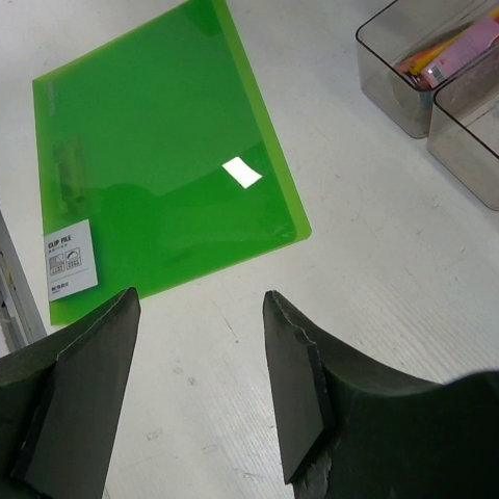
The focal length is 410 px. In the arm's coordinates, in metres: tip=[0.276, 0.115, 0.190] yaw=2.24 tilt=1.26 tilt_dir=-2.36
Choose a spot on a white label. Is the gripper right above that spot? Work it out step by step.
White label: pixel (70, 257)
Where the gripper would land: (286, 354)
Error right in the picture ≈ -0.203 m
Error up in the picture ≈ 0.095 m
Picture right, in the arm's axes = (cos(yaw), sin(yaw)) = (cos(2.24), sin(2.24)) = (-0.620, 0.784)
Picture up, in the arm's axes = (-sin(yaw), cos(yaw)) = (-0.784, -0.620)
Move = error right * picture right + error up * picture up = -0.203 * (-0.620, 0.784) + 0.095 * (-0.784, -0.620) = (0.051, -0.218) m
New position = tip + move = (0.276, 0.115) + (0.051, -0.218) = (0.327, -0.103) m
Distance to move = sqrt(0.051^2 + (-0.218)^2) = 0.224 m
Lined up (within 0.02 m)? 0.224 >= 0.02, so no
